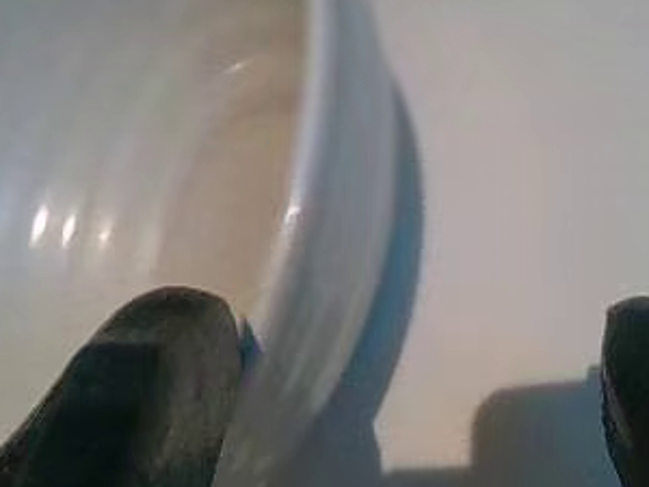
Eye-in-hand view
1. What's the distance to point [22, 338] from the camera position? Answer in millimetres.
228mm
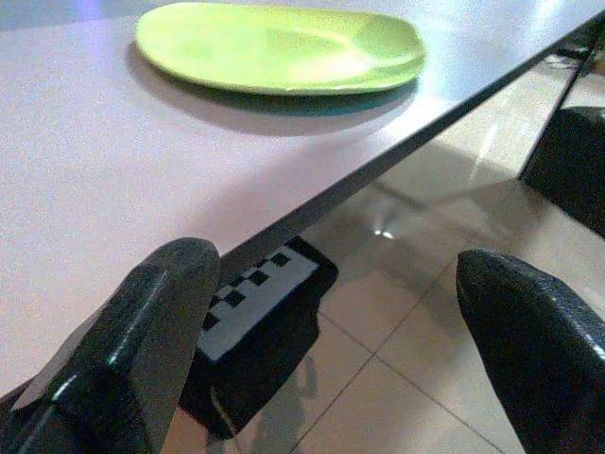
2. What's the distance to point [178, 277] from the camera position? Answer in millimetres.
75mm
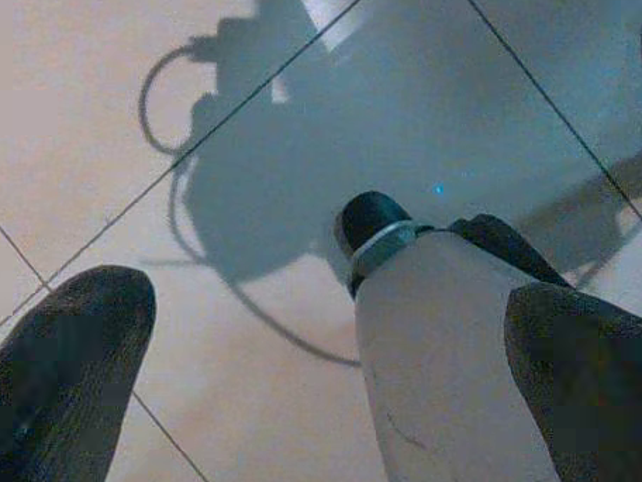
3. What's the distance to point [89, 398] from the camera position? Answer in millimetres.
71mm
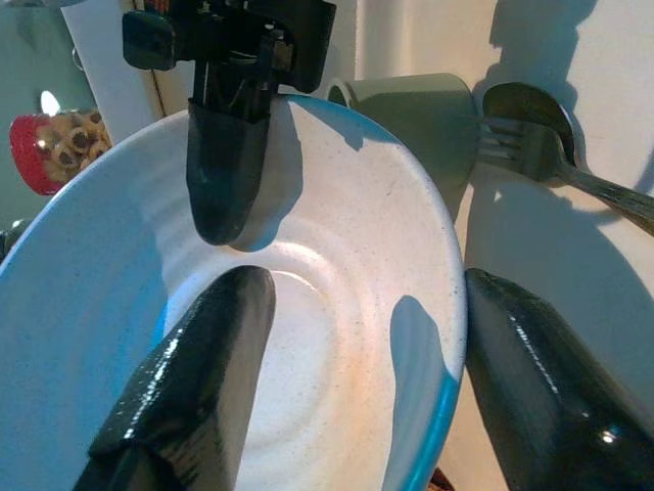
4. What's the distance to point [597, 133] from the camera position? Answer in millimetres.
161mm
